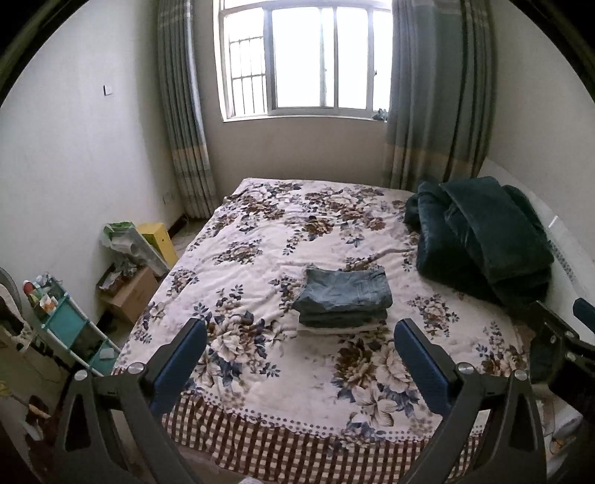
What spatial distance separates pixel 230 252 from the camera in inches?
42.79

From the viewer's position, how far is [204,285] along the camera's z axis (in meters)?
0.93

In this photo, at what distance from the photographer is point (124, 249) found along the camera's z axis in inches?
47.25

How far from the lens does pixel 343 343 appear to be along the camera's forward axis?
0.72 meters

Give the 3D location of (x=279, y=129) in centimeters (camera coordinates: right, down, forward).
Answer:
(-14.9, -99.7, 165.4)

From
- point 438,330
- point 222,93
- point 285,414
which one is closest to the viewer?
point 285,414

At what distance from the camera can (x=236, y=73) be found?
155.3 centimetres

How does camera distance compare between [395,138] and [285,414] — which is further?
[395,138]

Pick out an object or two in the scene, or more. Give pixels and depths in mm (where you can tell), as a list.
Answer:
- teal shelf (71,331)
- window (301,60)
- floral bedspread (283,242): 1135 mm
- dark green blanket (480,238): 755 mm
- yellow box (158,240): 1535 mm

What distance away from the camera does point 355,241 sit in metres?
1.12

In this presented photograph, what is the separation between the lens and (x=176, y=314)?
32.09 inches

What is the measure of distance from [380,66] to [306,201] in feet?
4.23

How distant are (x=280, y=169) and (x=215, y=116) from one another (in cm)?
78.0

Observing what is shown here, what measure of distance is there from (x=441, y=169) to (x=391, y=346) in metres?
1.53

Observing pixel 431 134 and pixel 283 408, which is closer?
pixel 283 408

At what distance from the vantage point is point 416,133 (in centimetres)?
137.2

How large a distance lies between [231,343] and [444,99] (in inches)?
78.97

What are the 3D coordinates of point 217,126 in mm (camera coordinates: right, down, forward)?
(-724, -1126, 1729)
